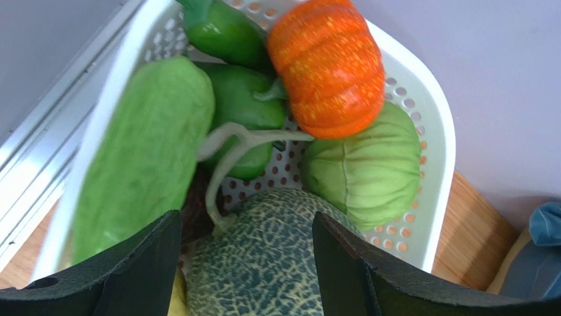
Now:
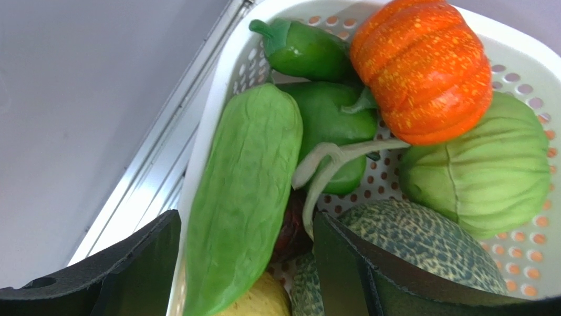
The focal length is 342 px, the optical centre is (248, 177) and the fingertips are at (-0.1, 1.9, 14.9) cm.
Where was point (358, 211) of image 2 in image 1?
[260, 196]
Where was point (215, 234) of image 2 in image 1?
[109, 206]
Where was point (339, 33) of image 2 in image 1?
[259, 21]
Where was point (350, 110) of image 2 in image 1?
[262, 97]
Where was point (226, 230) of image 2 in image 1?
[122, 203]
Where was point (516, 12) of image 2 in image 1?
[406, 31]
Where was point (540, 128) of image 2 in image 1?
[416, 138]
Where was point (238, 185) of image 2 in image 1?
[140, 156]
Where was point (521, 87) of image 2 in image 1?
[406, 100]
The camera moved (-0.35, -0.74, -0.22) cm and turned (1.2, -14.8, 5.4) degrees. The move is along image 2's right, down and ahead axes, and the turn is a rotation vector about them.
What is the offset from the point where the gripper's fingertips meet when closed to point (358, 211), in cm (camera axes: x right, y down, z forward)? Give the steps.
In image 1: (260, 196)
Lens distortion: small
Without the rotation = (260, 196) rotated by (-1.2, 14.8, -5.4) degrees = (353, 199)
Parallax in y = 199 - 211 = -12 px
Pixels from centre = 199 - 177 = 22 px
Depth = (focal length * move down - pixels from centre * move ahead) / parallax = (342 * (-0.74) - 22 * (-0.22)) / (-12) = (-253.08 - (-4.84)) / (-12) = -248.24 / (-12) = 20.7 cm
Right of the camera = (x - centre x) * depth / focal length = (358 - 248) * 20.7 / 342 = 6.7 cm
Down from the camera = (y - centre y) * depth / focal length = (211 - 177) * 20.7 / 342 = 2.1 cm
From the fingertips = (right, down, depth) - fingertips = (6.7, 2.1, 20.7) - (-0.1, 1.9, 14.9) = (6.8, 0.2, 5.8) cm
If I closed now, would that point be between the fingertips? no
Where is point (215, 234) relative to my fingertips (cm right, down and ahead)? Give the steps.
In image 1: (109, 206)
Lens distortion: small
Without the rotation = (109, 206) rotated by (-1.2, 14.8, -5.4) degrees = (207, 219)
Parallax in y = 219 - 234 = -15 px
Pixels from centre = 219 - 177 = 42 px
Depth = (focal length * move down - pixels from centre * move ahead) / parallax = (342 * (-0.74) - 42 * (-0.22)) / (-15) = (-253.08 - (-9.24)) / (-15) = -243.84 / (-15) = 16.3 cm
Right of the camera = (x - centre x) * depth / focal length = (215 - 248) * 16.3 / 342 = -1.6 cm
Down from the camera = (y - centre y) * depth / focal length = (234 - 177) * 16.3 / 342 = 2.7 cm
From the fingertips = (right, down, depth) - fingertips = (-1.6, 2.7, 16.3) - (-0.1, 1.9, 14.9) = (-1.5, 0.8, 1.4) cm
If I closed now, would that point be between the fingertips? maybe
